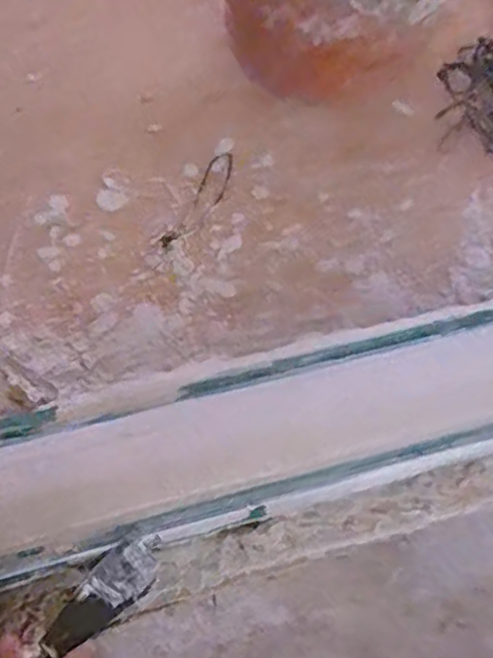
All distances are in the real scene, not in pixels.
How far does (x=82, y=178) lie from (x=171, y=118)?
107 mm

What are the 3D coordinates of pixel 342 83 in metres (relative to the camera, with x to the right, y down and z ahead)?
(0.083, -0.214, 0.636)

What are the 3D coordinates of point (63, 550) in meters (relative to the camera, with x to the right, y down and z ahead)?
(-0.120, 0.145, 0.431)

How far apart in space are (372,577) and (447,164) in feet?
2.839

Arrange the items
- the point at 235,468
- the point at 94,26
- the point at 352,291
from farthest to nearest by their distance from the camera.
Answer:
the point at 94,26, the point at 352,291, the point at 235,468

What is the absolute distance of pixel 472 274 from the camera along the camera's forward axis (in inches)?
24.61

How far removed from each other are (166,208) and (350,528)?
0.310m

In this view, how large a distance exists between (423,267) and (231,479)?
0.916 ft

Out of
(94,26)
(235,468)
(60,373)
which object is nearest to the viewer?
(235,468)

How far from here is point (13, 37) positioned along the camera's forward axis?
2.153 ft

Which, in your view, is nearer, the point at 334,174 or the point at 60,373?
the point at 60,373

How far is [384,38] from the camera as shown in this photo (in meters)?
0.586

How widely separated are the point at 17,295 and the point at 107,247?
0.283ft

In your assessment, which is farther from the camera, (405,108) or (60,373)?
(405,108)

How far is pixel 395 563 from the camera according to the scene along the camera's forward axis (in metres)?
1.290

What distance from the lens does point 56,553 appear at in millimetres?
430

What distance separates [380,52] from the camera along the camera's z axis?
1.981 ft

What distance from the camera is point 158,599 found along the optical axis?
47.8 centimetres

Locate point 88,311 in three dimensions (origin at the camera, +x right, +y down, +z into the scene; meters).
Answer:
(-0.131, -0.013, 0.560)

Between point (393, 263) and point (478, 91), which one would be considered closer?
point (393, 263)

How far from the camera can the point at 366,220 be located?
637mm

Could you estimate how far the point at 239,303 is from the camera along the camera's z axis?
583 millimetres

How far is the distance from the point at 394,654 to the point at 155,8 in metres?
1.135
